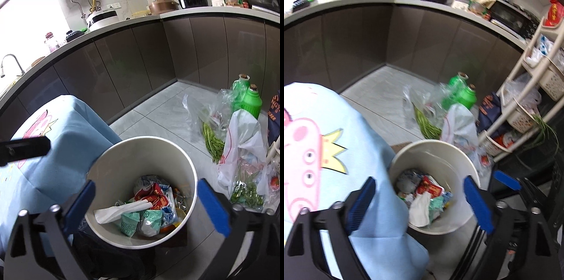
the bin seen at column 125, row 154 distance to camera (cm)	27.2
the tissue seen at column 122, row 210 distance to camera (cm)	20.0
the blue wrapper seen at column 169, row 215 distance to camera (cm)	21.1
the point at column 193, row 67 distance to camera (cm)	101.6
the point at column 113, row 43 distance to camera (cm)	79.2
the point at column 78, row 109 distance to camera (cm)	26.8
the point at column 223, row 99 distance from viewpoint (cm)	55.6
